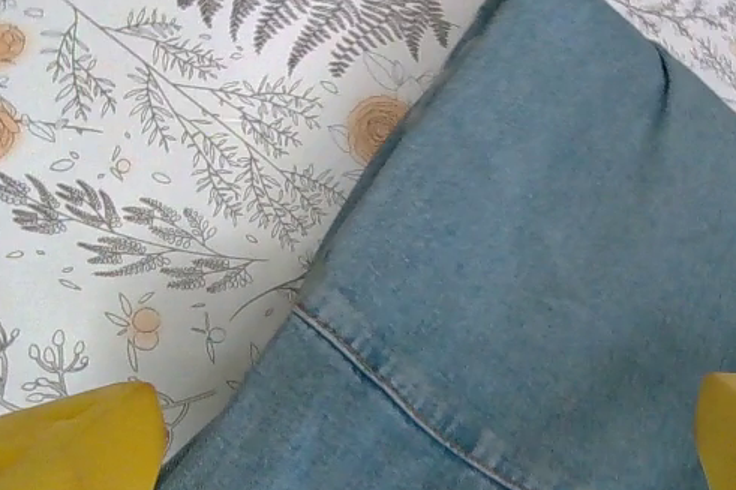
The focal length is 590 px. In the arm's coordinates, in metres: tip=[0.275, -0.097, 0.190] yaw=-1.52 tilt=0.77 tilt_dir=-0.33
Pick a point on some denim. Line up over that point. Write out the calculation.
Denim: at (570, 240)
Spot straight below the gripper: (313, 374)
Offset right in the image ≈ 0.123 m
Offset up in the image ≈ 0.055 m
Image right, in the arm's axes = (cos(yaw), sin(yaw)) = (cos(-1.52), sin(-1.52)) = (0.051, -0.999)
Image up, in the arm's axes = (-sin(yaw), cos(yaw)) = (0.999, 0.051)
Move = offset right × image right + offset up × image up = 0.123 × (0.051, -0.999) + 0.055 × (0.999, 0.051) = (0.061, -0.120) m
New position = tip + move = (0.275, -0.097) + (0.061, -0.120) = (0.336, -0.217) m
Length of the move = √(0.061² + (-0.120)²) = 0.135 m
Lined up before the move (within 0.02 m)? 0.135 ≥ 0.02, so no
